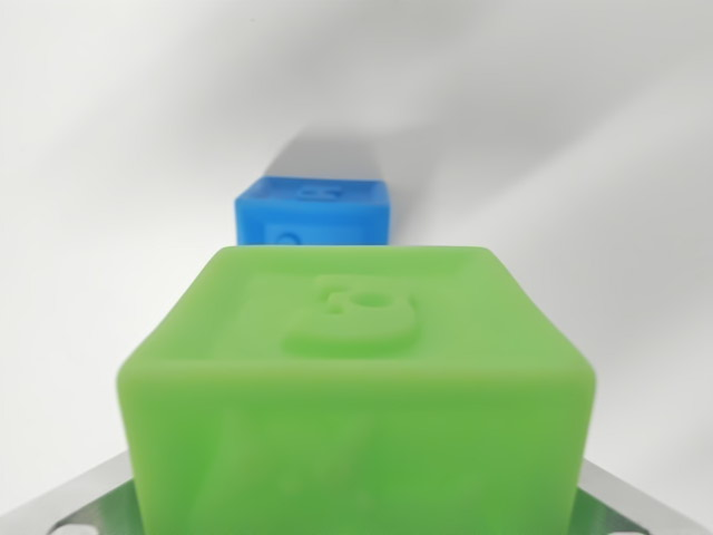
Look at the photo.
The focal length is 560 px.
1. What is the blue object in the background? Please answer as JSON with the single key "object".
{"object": "block"}
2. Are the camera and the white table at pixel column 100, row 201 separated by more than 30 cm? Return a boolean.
False
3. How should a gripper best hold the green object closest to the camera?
It should grasp two opposite sides evenly and keep the object level while moving it.
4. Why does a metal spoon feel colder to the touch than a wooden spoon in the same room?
Metal conducts heat away from the skin more quickly than wood does.
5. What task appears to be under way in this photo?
A gripper appears to be manipulating toy blocks on a white surface, possibly to pick up or place one of them.
